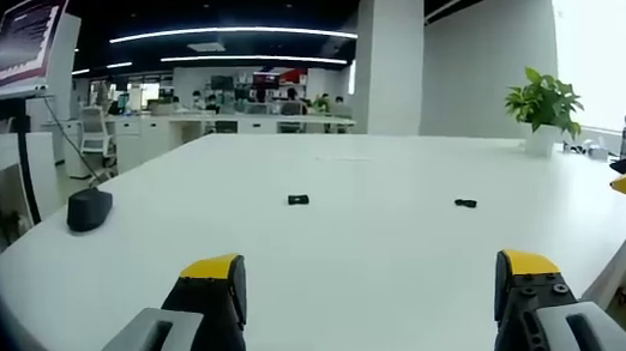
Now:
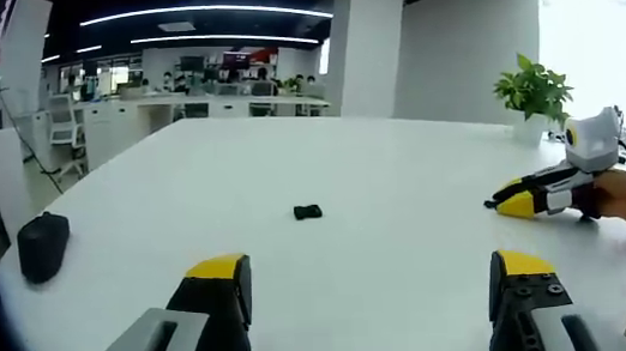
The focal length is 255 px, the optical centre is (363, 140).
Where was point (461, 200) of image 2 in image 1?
[436, 199]
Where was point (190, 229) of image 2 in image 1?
[207, 206]
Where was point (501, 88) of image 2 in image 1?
[512, 101]
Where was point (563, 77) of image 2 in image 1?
[570, 86]
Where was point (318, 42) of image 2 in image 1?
[346, 63]
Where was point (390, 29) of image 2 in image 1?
[413, 48]
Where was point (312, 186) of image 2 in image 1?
[310, 184]
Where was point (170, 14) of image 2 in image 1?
[200, 35]
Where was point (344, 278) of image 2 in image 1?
[309, 240]
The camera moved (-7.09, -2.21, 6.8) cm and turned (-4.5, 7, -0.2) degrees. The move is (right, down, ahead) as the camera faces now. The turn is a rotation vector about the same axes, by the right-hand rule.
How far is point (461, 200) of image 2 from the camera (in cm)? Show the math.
Same point in image 1: (436, 199)
Lens distortion: too large to triangulate
Depth by eye ≈ 33.3 cm
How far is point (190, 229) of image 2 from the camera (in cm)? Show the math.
Same point in image 1: (207, 206)
Lens distortion: too large to triangulate
Depth by eye ≈ 19.7 cm
